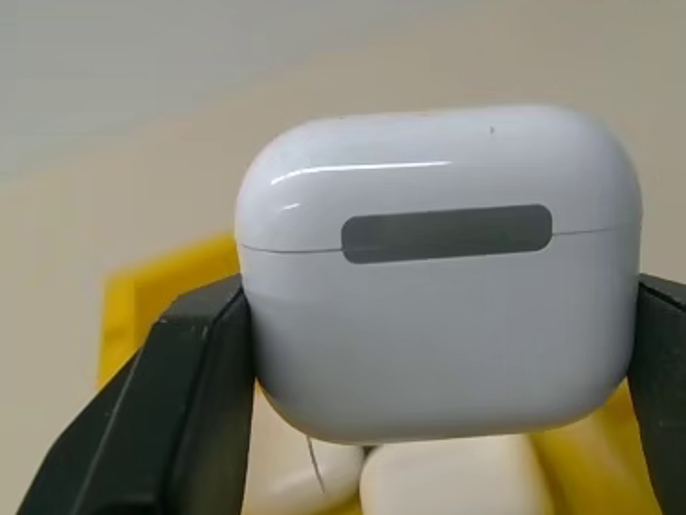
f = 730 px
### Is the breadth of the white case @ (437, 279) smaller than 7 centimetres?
yes

